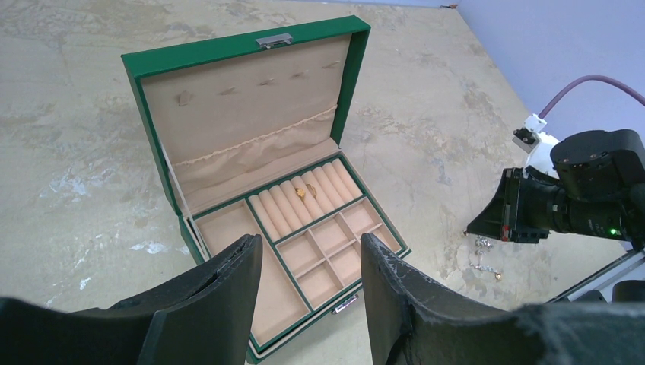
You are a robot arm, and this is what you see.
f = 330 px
The box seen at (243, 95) is on the left or the right of the end effector?
Answer: left
what's the forward distance to the box from the fingertips along the approach axis
(in mm) A rough figure will do.
Answer: 190 millimetres
